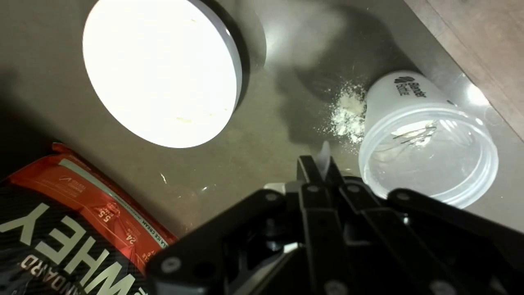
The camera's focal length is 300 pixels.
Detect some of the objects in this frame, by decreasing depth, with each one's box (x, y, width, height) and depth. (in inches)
whey protein bag: [0, 143, 176, 152], 15.1 in
white powder pile: [329, 83, 37, 61], 13.7 in
white round plate: [83, 0, 159, 148], 12.0 in
clear plastic shaker bottle: [359, 71, 139, 137], 12.0 in

